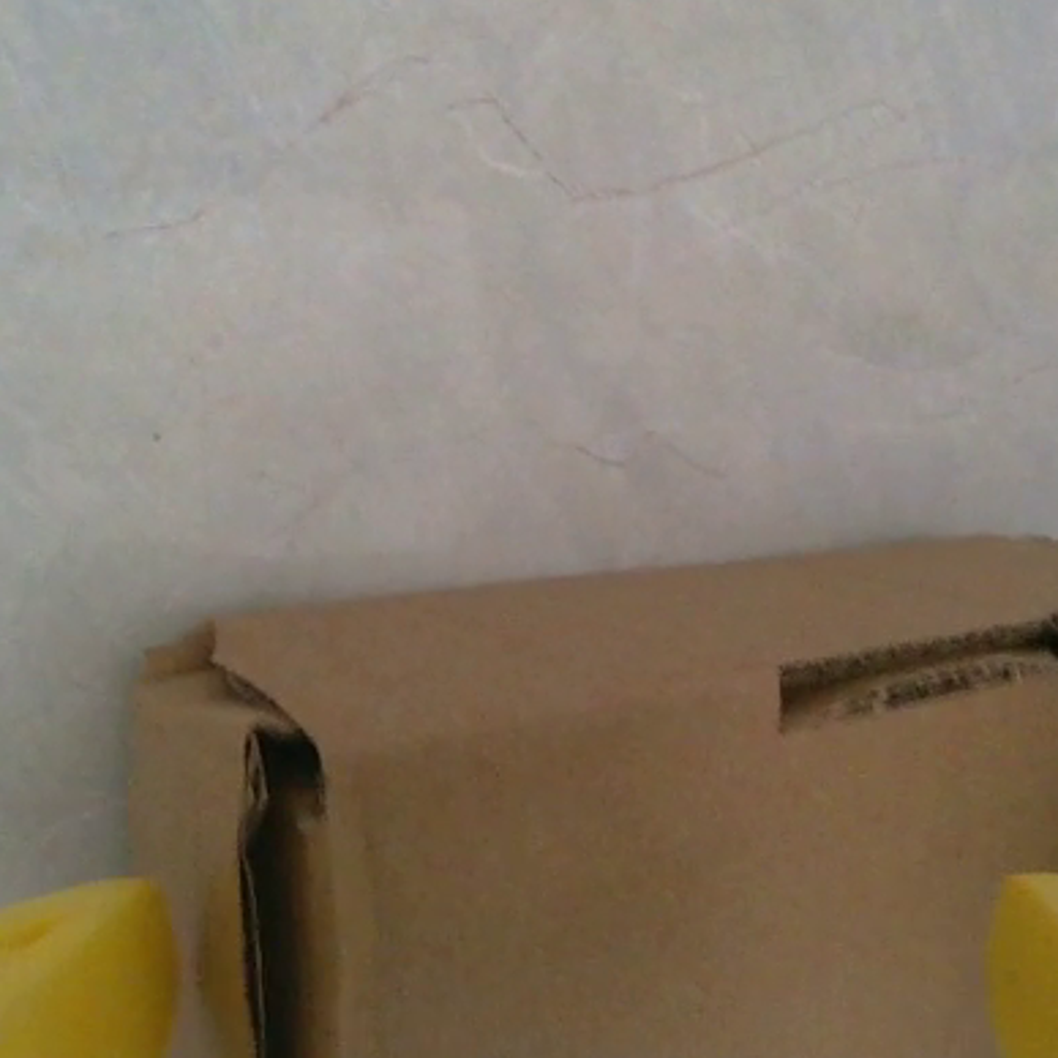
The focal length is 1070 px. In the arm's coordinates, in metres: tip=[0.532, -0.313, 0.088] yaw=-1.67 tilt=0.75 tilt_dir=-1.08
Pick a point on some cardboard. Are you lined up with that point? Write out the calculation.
Cardboard: at (582, 879)
Spot straight below the gripper: (544, 915)
Error right in the image ≈ 0.005 m
Error up in the image ≈ 0.002 m
Image right, in the arm's axes = (cos(yaw), sin(yaw)) = (cos(-1.67), sin(-1.67)) = (-0.099, -0.995)
Image up, in the arm's axes = (-sin(yaw), cos(yaw)) = (0.995, -0.099)
Move = error right × image right + error up × image up = 0.005 × (-0.099, -0.995) + 0.002 × (0.995, -0.099) = (0.001, -0.005) m
Goal = tip + move = (0.532, -0.313) + (0.001, -0.005) = (0.533, -0.318) m
Distance to move = √(0.001² + (-0.005)²) = 0.005 m
Lined up (within 0.02 m)? 0.005 < 0.02, so yes
